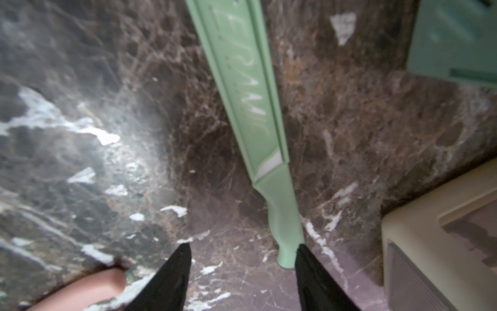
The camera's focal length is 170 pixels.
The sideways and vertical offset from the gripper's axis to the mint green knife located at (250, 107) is 0.3 centimeters to the right and 7.3 centimeters up.
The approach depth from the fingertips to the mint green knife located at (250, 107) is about 0.6 centimeters.
